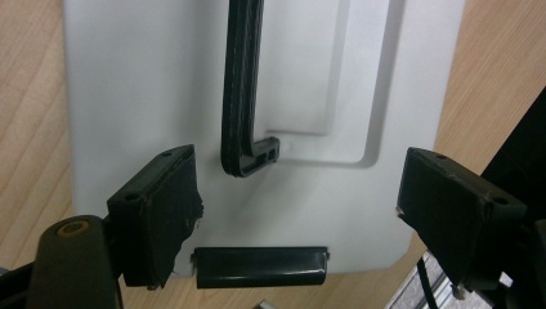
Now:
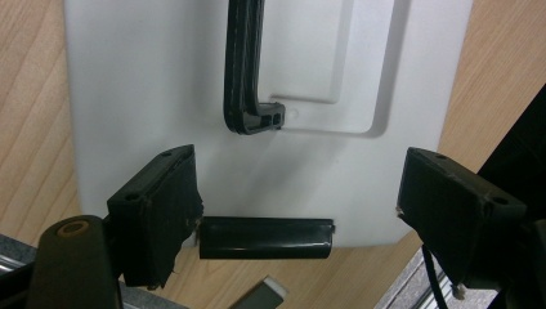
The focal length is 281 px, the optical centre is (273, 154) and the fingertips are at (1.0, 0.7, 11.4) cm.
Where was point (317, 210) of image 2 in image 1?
[312, 238]
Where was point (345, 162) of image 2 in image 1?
[339, 192]
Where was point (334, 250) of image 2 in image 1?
[328, 276]
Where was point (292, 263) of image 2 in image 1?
[287, 289]
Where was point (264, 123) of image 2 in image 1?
[259, 161]
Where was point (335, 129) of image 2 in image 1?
[329, 159]
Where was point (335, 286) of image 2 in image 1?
[330, 308]
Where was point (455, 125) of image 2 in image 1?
[444, 150]
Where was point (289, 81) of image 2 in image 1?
[283, 116]
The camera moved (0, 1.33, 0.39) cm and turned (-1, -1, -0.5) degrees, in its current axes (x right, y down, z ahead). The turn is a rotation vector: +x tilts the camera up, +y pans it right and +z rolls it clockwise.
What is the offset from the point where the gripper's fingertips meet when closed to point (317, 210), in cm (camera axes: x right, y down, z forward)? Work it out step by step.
Same point in image 1: (312, 238)
Lens distortion: small
Without the rotation = (312, 238) rotated by (1, 1, 0.5) degrees = (316, 233)
Shift in y = 233 - 210 = 23 px
Pixels from centre = 233 - 154 = 79 px
Depth = (focal length × move down - pixels from centre × move ahead) / shift = (281 × 1.33 - 79 × 0.39) / 23 = (373.73 - 30.81) / 23 = 342.92 / 23 = 14.9 cm
Right of the camera = (x - centre x) × depth / focal length = (317 - 273) × 14.9 / 281 = 2.3 cm
Down from the camera = (y - centre y) × depth / focal length = (210 - 154) × 14.9 / 281 = 3.0 cm
From the fingertips = (right, down, depth) - fingertips = (2.3, 3.0, 14.9) - (1.0, 0.7, 11.4) = (1.3, 2.3, 3.5) cm
Between the fingers? no
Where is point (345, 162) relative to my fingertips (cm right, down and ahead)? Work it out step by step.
Same point in image 1: (339, 192)
Lens distortion: small
Without the rotation = (339, 192) rotated by (1, 1, 0.5) degrees = (344, 188)
Shift in y = 188 - 162 = 26 px
Pixels from centre = 188 - 154 = 34 px
Depth = (focal length × move down - pixels from centre × move ahead) / shift = (281 × 1.33 - 34 × 0.39) / 26 = (373.73 - 13.26) / 26 = 360.47 / 26 = 13.9 cm
Right of the camera = (x - centre x) × depth / focal length = (345 - 273) × 13.9 / 281 = 3.6 cm
Down from the camera = (y - centre y) × depth / focal length = (162 - 154) × 13.9 / 281 = 0.4 cm
From the fingertips = (right, down, depth) - fingertips = (3.6, 0.4, 13.9) - (1.0, 0.7, 11.4) = (2.6, -0.3, 2.5) cm
Between the fingers? no
